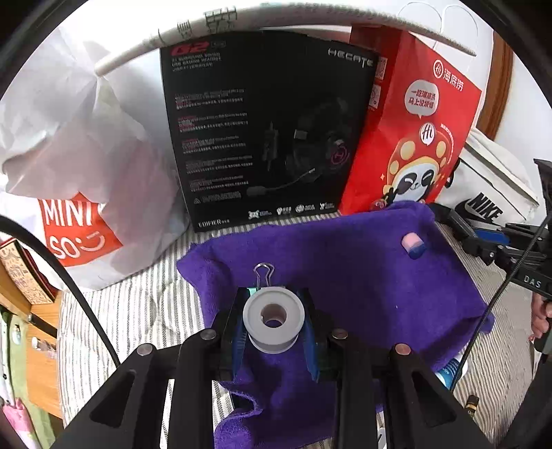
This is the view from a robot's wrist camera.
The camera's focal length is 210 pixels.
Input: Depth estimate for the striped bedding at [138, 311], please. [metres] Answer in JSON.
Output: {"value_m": 0.196}
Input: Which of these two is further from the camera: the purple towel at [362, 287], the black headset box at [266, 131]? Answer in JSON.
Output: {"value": "purple towel"}
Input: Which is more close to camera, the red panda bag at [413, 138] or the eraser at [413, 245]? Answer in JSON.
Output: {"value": "red panda bag"}
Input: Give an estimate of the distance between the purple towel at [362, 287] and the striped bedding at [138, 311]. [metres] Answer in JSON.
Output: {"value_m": 0.260}
